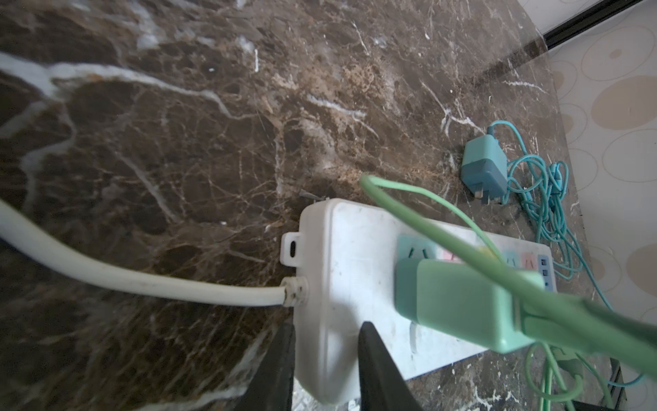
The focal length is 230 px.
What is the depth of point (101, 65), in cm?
8.7
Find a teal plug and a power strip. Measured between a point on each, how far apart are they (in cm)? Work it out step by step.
Teal plug: at (484, 157), depth ≈ 21.2 cm
Power strip: at (347, 246), depth ≈ 10.1 cm
Offset in the image plane ≈ 14.8 cm
Depth offset = 21.2 − 10.1 = 11.1 cm
Straight-line distance = √(offset in the image plane² + depth offset²) = √(14.8² + 11.1²) = 18.5 cm
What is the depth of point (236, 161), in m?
0.110
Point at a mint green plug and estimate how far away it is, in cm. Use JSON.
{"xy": [446, 297], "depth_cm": 9.0}
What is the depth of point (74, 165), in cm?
7.9
